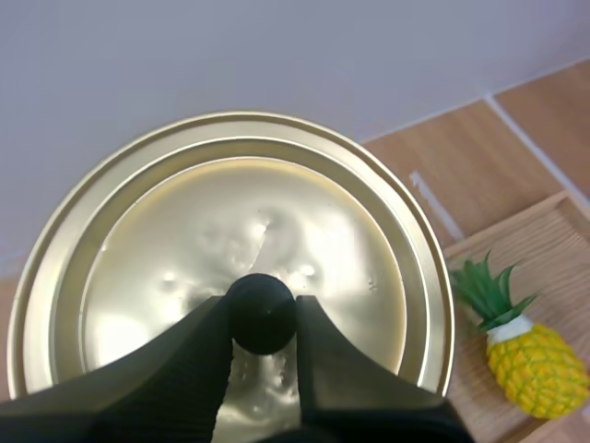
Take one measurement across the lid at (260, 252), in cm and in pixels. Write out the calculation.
Actual size ≈ 16.2 cm
Edge pixels: (31, 255), (440, 251)
Size in pixels = sqrt((440 - 31)^2 + (255 - 251)^2) = 409 px
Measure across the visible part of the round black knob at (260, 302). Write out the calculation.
Actual size ≈ 2.8 cm
Edge pixels: (257, 274), (267, 354)
Size in pixels = sqrt((267 - 257)^2 + (354 - 274)^2) = 81 px
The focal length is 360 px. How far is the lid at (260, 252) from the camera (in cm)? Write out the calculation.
Distance = focal length * actual size / size in pixels = 360 * 16.2 / 409 = 14.3 cm
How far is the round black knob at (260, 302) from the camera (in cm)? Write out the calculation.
Distance = focal length * actual size / size in pixels = 360 * 2.8 / 81 = 12.4 cm
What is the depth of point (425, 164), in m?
0.408
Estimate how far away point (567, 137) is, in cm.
44.9
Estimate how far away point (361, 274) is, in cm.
15.6
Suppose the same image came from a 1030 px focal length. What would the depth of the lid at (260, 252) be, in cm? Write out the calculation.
Distance = focal length * actual size / size in pixels = 1030 * 16.2 / 409 = 40.8 cm
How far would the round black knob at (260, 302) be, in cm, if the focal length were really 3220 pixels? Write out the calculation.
Distance = focal length * actual size / size in pixels = 3220 * 2.8 / 81 = 111.3 cm
